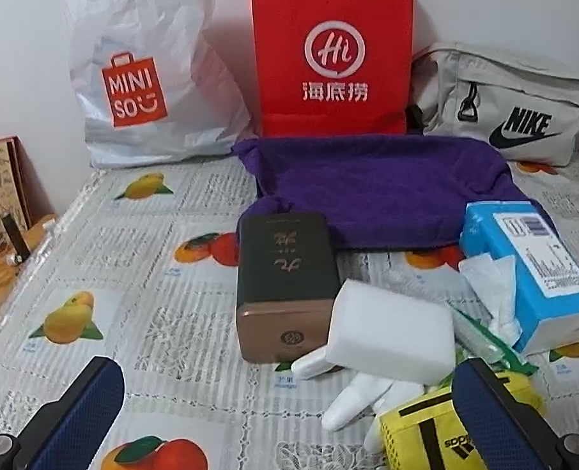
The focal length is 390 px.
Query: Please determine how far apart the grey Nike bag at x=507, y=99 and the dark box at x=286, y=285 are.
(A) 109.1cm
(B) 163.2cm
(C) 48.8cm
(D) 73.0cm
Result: (C)
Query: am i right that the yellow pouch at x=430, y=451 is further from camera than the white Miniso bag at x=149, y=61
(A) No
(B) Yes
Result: (A)
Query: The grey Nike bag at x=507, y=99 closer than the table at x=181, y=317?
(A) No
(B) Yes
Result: (A)
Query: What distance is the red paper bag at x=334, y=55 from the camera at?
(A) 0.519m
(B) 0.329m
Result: (A)
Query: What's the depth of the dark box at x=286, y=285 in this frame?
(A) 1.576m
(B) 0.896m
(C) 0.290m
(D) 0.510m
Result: (C)
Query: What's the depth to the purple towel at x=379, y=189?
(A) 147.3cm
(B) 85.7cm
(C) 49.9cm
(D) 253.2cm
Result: (C)
